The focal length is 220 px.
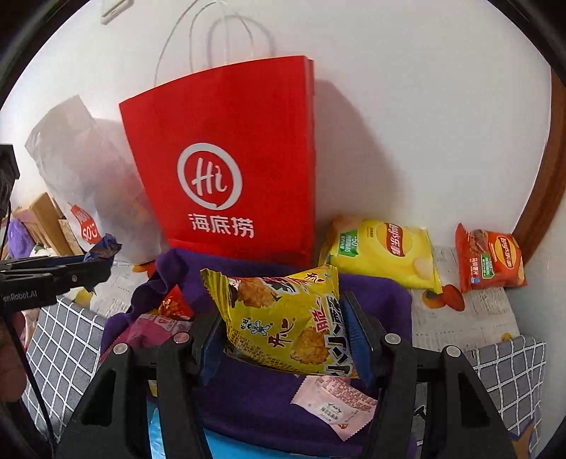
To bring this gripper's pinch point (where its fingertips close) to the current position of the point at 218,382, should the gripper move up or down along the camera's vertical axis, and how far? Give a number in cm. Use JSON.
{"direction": "down", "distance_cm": 11.6}

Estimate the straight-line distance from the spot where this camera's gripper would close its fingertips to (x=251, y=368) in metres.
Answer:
0.132

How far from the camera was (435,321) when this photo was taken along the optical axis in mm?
230

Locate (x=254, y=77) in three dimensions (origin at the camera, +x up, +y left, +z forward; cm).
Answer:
(13.3, 2.7, 14.0)

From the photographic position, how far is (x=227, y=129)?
178mm

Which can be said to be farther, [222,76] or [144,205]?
[144,205]

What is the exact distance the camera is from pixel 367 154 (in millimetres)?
276

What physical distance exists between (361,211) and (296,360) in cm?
29.6

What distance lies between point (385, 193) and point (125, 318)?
15.97 inches

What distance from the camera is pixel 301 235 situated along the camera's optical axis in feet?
0.803

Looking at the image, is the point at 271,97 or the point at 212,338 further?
the point at 271,97

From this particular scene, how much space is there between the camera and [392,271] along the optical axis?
26.4cm

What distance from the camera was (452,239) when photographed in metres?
0.331

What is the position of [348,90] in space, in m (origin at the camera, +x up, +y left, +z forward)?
(0.190, -0.077, 0.221)

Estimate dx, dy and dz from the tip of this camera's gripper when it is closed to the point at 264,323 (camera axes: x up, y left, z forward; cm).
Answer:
(0.3, 1.0, -4.5)

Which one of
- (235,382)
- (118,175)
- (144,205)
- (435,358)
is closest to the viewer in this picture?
(435,358)

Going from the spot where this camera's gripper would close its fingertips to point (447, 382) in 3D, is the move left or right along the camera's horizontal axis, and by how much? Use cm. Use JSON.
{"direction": "right", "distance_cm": 5.2}

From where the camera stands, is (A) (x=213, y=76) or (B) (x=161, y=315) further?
(B) (x=161, y=315)

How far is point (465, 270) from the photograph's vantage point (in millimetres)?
266

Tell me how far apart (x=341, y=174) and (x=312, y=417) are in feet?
1.017

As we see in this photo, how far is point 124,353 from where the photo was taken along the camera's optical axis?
0.187 feet

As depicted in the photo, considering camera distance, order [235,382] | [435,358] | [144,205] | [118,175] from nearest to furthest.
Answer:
1. [435,358]
2. [235,382]
3. [118,175]
4. [144,205]

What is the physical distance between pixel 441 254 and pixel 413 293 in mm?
129

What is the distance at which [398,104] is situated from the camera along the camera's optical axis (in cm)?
21.7

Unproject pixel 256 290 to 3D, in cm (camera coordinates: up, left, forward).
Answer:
(-2.1, 1.3, 9.0)

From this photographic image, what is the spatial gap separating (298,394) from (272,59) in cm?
29.5

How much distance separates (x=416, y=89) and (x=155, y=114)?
316mm
